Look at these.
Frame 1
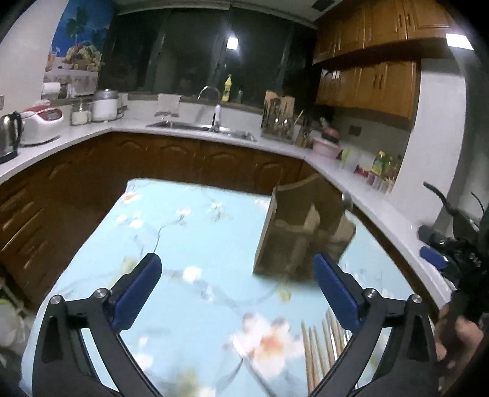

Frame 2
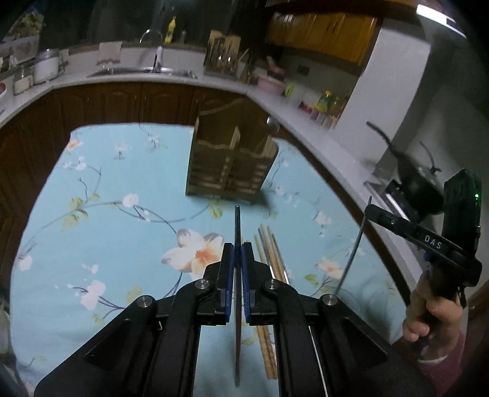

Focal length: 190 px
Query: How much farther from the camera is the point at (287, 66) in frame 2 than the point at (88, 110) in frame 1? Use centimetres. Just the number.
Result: 41.8
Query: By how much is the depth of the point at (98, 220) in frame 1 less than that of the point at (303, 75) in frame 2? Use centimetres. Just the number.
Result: 19.1
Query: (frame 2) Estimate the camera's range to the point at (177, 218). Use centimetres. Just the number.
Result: 31.5
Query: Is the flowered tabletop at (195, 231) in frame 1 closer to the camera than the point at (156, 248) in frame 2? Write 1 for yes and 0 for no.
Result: 0
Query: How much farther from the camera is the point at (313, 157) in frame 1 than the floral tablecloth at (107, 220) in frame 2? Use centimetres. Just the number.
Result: 104.3
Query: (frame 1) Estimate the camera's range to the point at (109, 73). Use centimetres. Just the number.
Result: 140.1
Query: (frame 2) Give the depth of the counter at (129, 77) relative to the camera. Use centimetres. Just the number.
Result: 86.3
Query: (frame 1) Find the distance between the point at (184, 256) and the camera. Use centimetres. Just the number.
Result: 32.8
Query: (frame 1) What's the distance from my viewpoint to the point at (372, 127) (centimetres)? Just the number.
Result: 117.1
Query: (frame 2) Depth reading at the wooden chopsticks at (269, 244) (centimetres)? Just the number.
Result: 33.2
